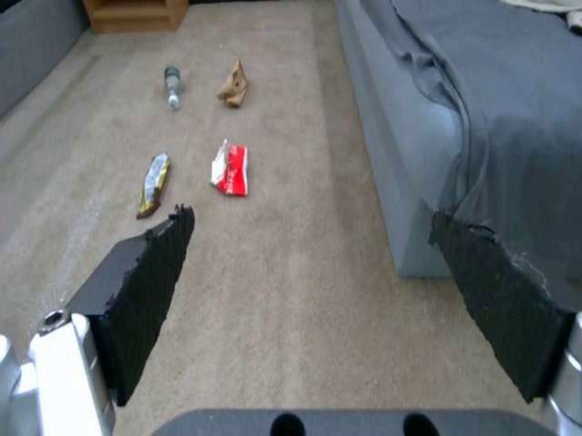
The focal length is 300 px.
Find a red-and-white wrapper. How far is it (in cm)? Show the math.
Location: (231, 161)
Endpoints: (211, 167), (247, 167)
Apparent size = 247 − 211 = 36 px
Real size ≈ 9.8 cm
Depth = focal length × real size / apparent size = 300 × 9.8 / 36 = 81.7 cm
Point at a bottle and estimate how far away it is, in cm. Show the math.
Location: (170, 73)
Endpoints: (172, 65), (172, 109)
Apparent size = 109 − 65 = 44 px
Real size ≈ 15.0 cm
Depth = focal length × real size / apparent size = 300 × 15.0 / 44 = 102.3 cm
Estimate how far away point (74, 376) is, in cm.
5.3
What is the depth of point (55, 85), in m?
1.174
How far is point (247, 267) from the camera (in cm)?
65.9
